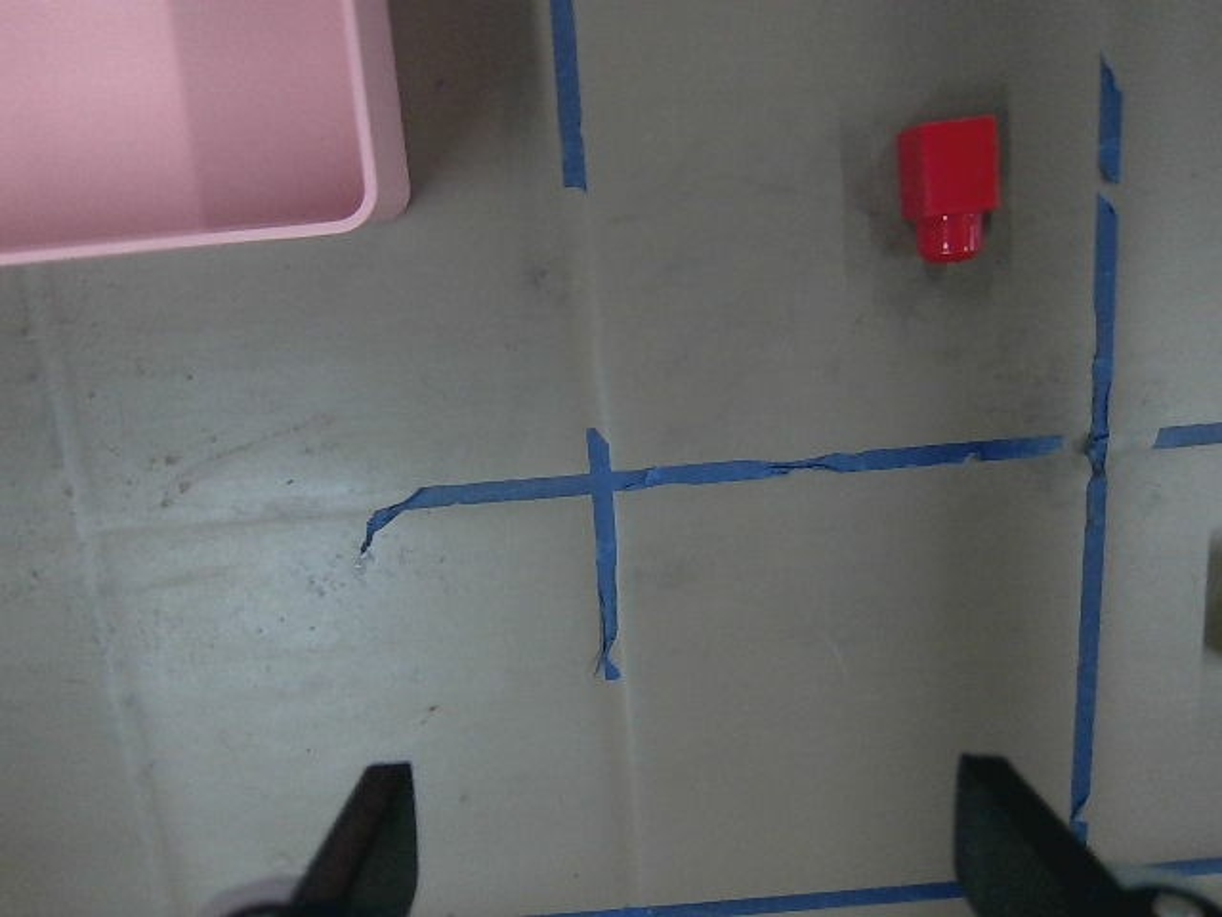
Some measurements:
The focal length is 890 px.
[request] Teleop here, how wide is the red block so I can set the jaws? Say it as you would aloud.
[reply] four centimetres
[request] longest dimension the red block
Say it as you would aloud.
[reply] six centimetres
